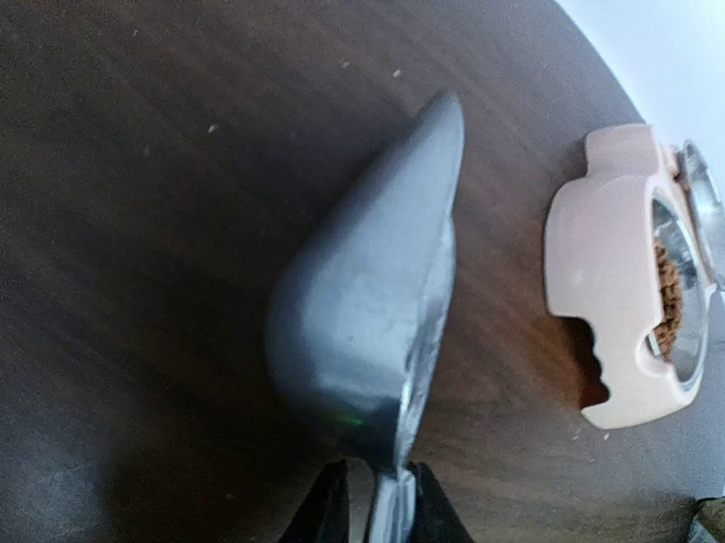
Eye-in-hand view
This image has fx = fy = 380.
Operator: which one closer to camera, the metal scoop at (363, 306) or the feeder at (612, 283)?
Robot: The metal scoop
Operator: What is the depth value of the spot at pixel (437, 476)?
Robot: 12.3 cm
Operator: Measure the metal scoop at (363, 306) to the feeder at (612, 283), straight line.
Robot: 13.0 cm
